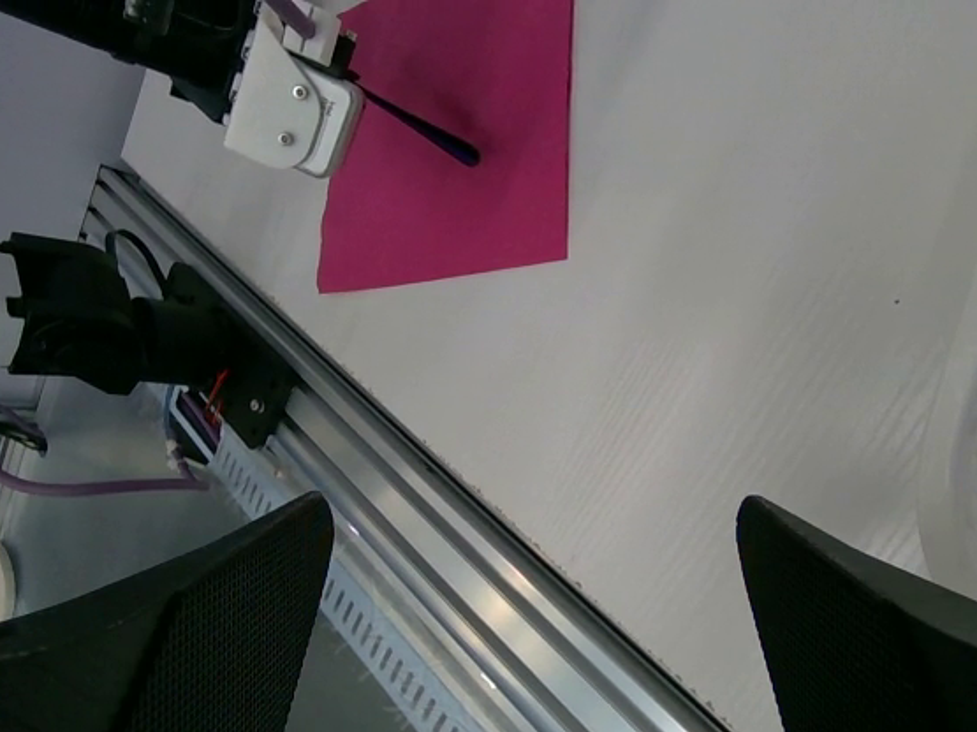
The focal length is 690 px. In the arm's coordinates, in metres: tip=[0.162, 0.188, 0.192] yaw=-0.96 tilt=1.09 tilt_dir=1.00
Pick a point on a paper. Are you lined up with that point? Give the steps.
Paper: at (479, 65)
Spot straight below the gripper: (781, 495)
Gap right in the image ≈ -0.166 m
Gap up in the image ≈ 0.249 m
Image right, in the arm's axes = (cos(yaw), sin(yaw)) = (cos(-0.96), sin(-0.96)) = (0.574, -0.819)
Image up, in the arm's axes = (-sin(yaw), cos(yaw)) = (0.819, 0.574)
Move = gap right * image right + gap up * image up = -0.166 * (0.574, -0.819) + 0.249 * (0.819, 0.574) = (0.109, 0.279) m
New position = tip + move = (0.162, 0.188) + (0.109, 0.279) = (0.271, 0.467) m
Distance to move = sqrt(0.109^2 + 0.279^2) = 0.300 m
Lined up (within 0.02 m)? 0.300 >= 0.02, so no
